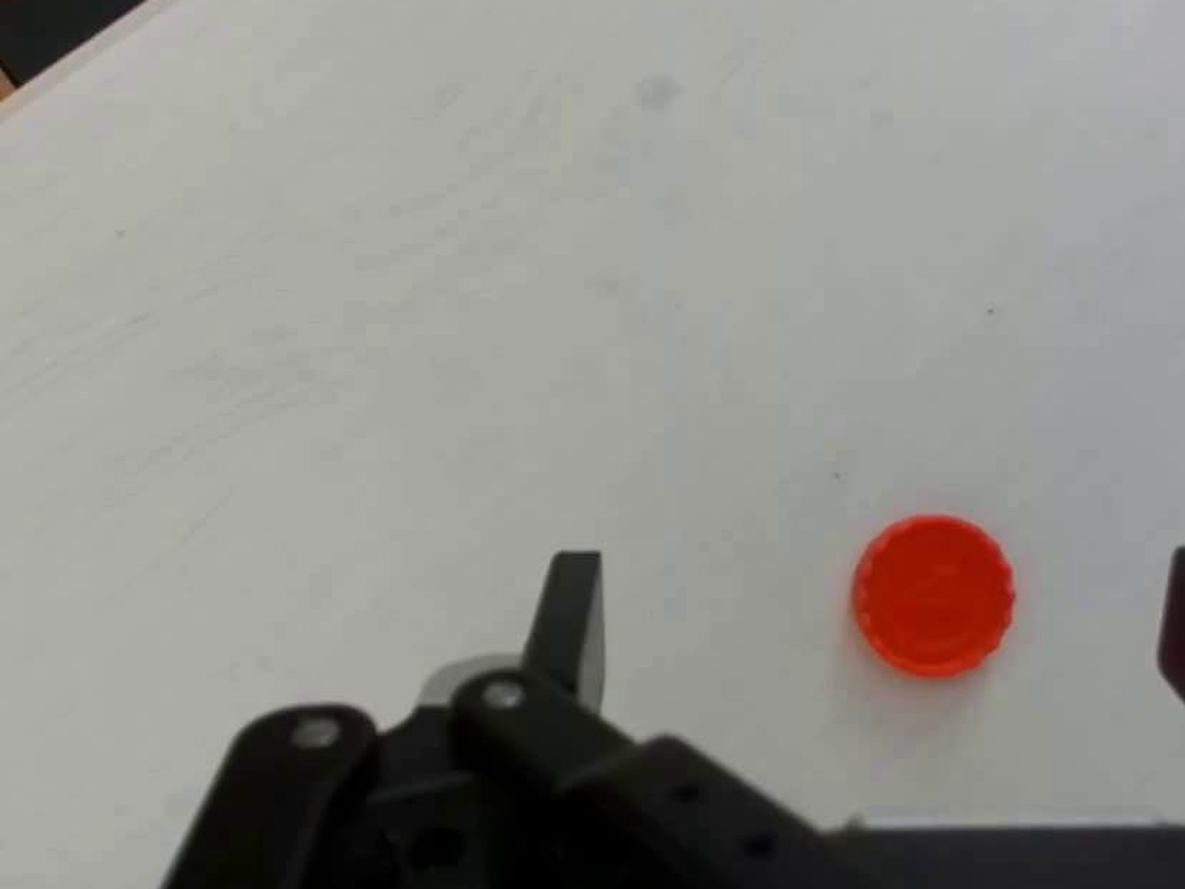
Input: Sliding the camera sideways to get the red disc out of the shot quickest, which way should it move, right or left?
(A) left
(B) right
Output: A
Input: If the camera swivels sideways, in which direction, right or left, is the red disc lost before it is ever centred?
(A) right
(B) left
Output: B
